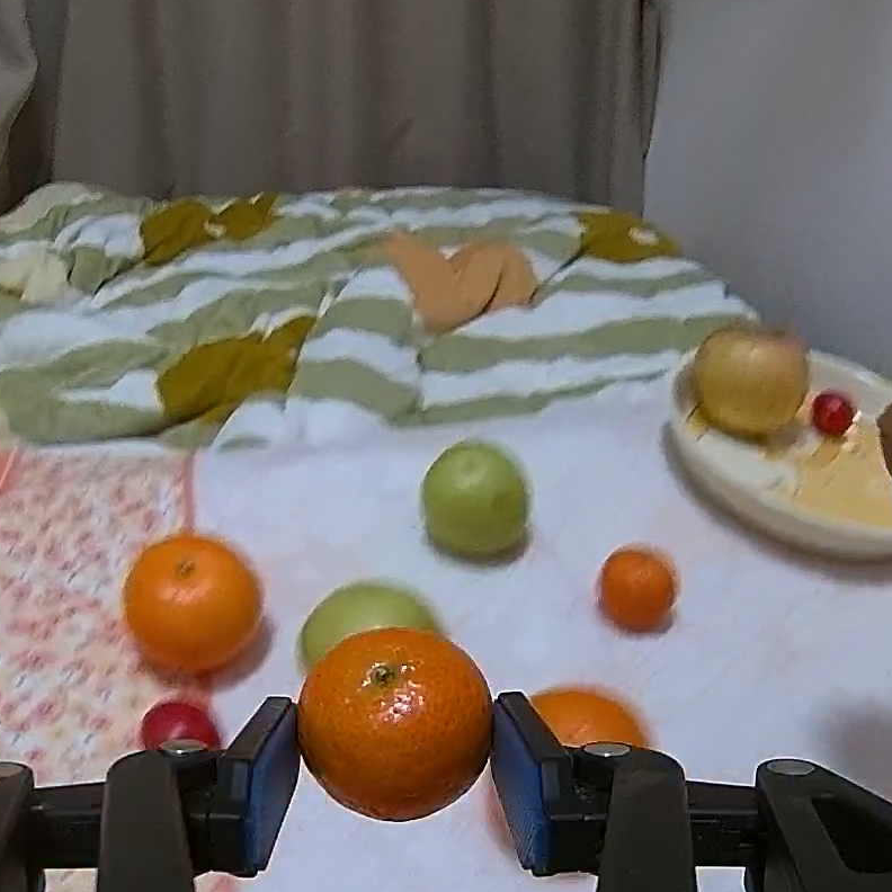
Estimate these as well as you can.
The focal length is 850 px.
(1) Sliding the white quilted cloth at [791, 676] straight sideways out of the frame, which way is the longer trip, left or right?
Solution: left
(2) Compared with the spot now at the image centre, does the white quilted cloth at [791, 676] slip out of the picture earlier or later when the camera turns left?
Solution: earlier
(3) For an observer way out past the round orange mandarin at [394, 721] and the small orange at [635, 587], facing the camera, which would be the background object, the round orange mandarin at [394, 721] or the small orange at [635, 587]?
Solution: the round orange mandarin
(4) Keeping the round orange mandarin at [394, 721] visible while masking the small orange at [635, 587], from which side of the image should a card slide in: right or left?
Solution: right
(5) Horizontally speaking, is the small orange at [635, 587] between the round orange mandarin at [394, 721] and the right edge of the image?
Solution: yes
